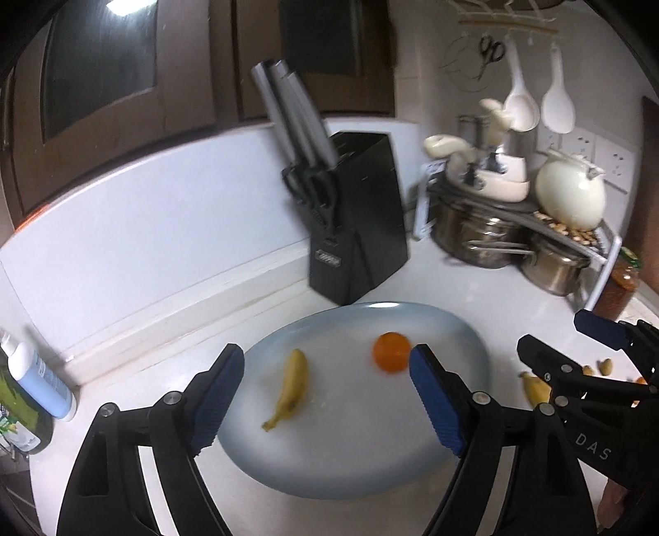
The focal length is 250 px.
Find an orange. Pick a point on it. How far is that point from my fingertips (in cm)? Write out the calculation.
Where the fingertips would meet: at (325, 345), depth: about 13.1 cm
Orange: at (392, 349), depth: about 25.4 cm
Forward = object depth - fingertip depth = 25.4 - 13.1 = 12.3 cm
Right of the fingertips: about 7.0 cm
Down from the fingertips: about 3.8 cm
Total distance = sqrt(forward^2 + right^2 + down^2) = sqrt(12.3^2 + 7.0^2 + 3.8^2) = 14.7 cm
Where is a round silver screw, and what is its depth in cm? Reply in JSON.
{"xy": [479, 397], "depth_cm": 6.6}
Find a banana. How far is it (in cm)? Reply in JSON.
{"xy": [296, 374], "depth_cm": 24.4}
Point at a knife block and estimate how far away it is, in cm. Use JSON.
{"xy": [349, 263], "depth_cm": 32.5}
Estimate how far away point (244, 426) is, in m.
0.213
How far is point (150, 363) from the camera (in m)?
0.287
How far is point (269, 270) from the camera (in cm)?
38.2
